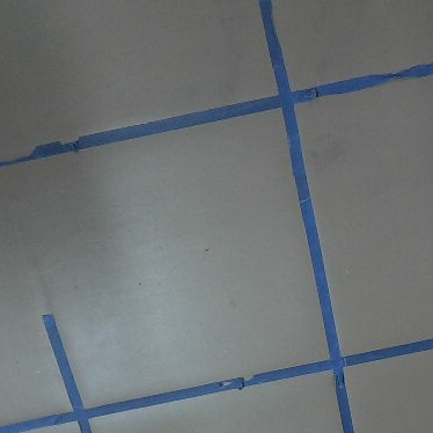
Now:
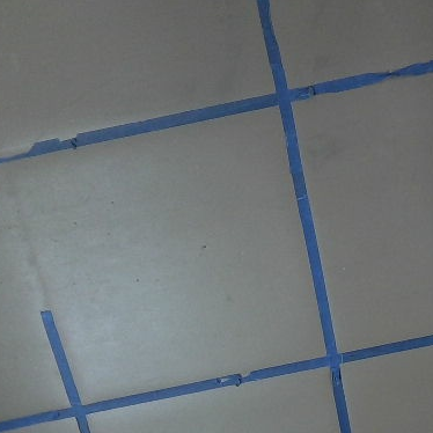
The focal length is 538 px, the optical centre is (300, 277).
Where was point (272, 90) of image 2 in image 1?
[275, 92]
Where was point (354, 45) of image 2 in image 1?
[357, 47]
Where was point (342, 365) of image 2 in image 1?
[345, 368]
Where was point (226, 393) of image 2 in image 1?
[228, 396]
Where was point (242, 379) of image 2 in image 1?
[245, 382]
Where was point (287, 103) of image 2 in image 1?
[290, 105]
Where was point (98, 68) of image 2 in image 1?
[100, 71]
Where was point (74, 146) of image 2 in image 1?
[76, 149]
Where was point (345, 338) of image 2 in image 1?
[348, 341]
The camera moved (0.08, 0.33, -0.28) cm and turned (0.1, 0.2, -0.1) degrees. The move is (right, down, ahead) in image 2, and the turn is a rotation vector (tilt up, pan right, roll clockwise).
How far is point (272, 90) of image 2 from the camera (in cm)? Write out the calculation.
In image 1: (275, 92)
Lens distortion: small
With the camera's turn undone = (275, 92) rotated by (-0.1, -0.2, 0.1) degrees = (273, 93)
Shift in y = 93 - 90 = 3 px, too small to triangulate
Estimated depth: about 44.2 cm
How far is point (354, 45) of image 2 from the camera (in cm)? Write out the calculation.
In image 1: (357, 47)
Lens distortion: small
With the camera's turn undone = (357, 47) rotated by (-0.1, -0.2, 0.1) degrees = (355, 48)
Shift in y = 48 - 45 = 3 px, too small to triangulate
Estimated depth: about 43.6 cm
